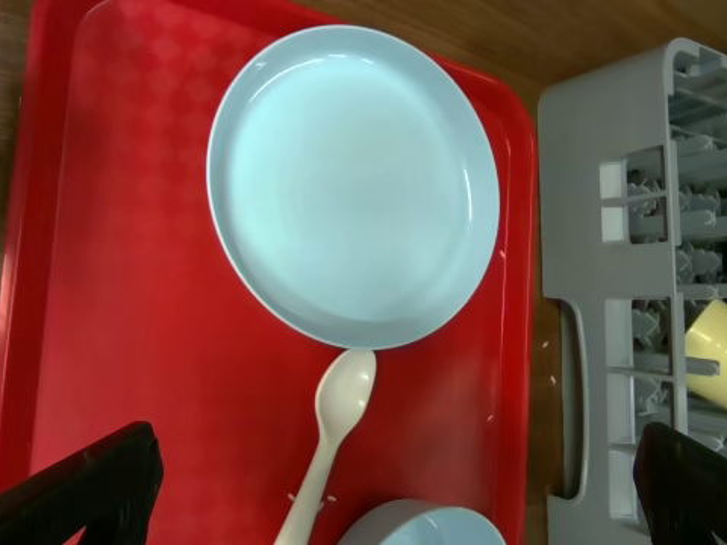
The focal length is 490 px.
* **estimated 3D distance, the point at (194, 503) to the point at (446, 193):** 0.232 m
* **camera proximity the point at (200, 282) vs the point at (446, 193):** the point at (200, 282)
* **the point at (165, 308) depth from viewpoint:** 0.251 m
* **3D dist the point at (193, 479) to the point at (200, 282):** 0.100 m
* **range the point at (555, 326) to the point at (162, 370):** 0.278 m
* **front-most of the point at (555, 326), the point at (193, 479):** the point at (193, 479)
